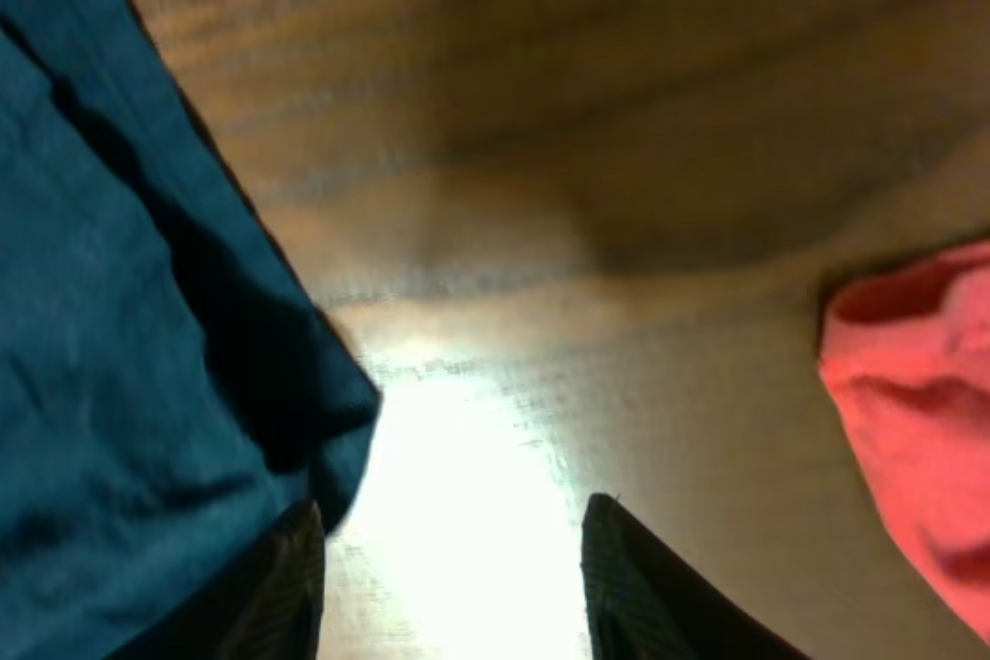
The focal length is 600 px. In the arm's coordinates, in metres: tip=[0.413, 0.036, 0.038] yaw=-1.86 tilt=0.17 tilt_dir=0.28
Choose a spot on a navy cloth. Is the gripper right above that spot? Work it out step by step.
Navy cloth: at (121, 396)
Going straight down, the gripper lands at: (468, 415)
Offset right in the image ≈ -0.088 m
Offset up in the image ≈ 0.001 m
Image right, in the arm's axes = (cos(yaw), sin(yaw)) = (cos(-1.86), sin(-1.86)) = (-0.285, -0.958)
Image up, in the arm's axes = (-sin(yaw), cos(yaw)) = (0.958, -0.285)
Move = offset right * image right + offset up * image up = -0.088 * (-0.285, -0.958) + 0.001 * (0.958, -0.285) = (0.026, 0.084) m
Target = tip + move = (0.413, 0.036) + (0.026, 0.084) = (0.439, 0.120) m
Distance to move = sqrt(0.026^2 + 0.084^2) = 0.088 m
Lined up (within 0.02 m)? 0.088 >= 0.02, so no
